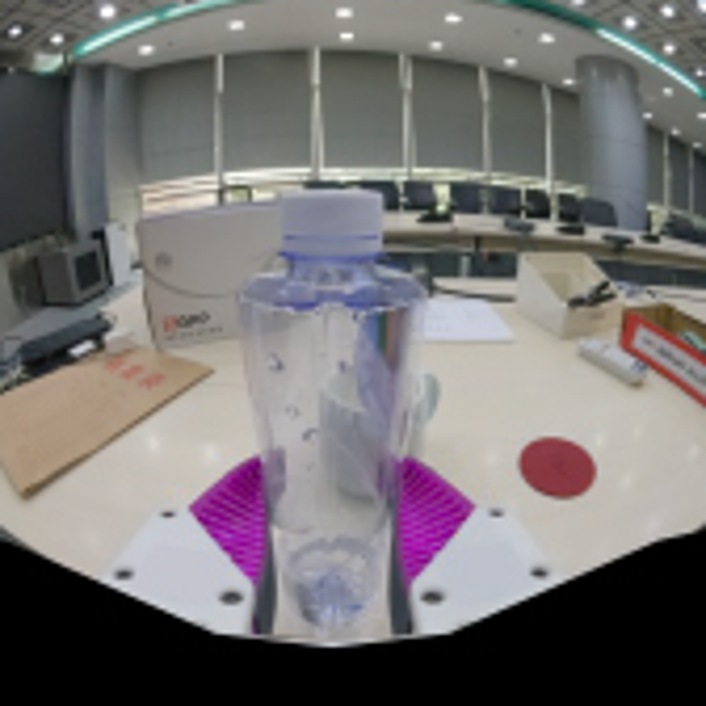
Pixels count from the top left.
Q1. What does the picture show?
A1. A clear plastic bottle with a white cap is held by a gripper with purple pads above a pale table holding boxes, an envelope and a red disc, in a meeting room.

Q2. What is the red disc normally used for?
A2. It looks like a coaster, used to protect a table from cups and drinks.

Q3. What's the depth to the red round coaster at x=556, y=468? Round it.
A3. about 32 cm

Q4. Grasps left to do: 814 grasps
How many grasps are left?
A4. There are 814 grasps left to do.

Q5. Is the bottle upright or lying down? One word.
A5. Upright

